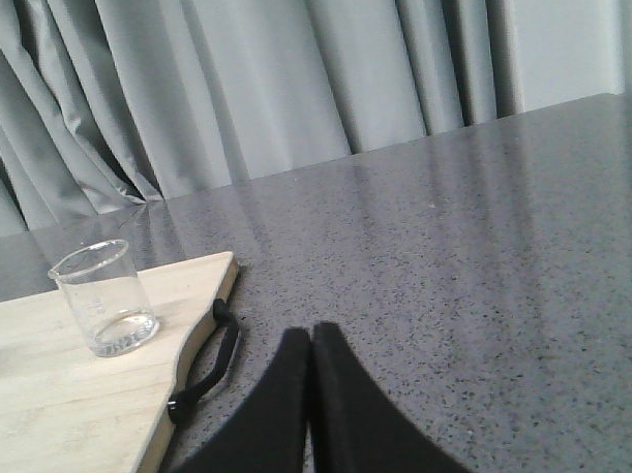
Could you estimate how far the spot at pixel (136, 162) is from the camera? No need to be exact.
~30 inches.
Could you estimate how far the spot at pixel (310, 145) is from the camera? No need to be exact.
~29 inches.
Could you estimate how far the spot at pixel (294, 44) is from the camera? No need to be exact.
~27 inches.
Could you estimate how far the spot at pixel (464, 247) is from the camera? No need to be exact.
~15 inches.
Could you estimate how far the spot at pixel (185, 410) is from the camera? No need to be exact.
~11 inches.
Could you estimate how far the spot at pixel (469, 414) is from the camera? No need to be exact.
~9 inches.
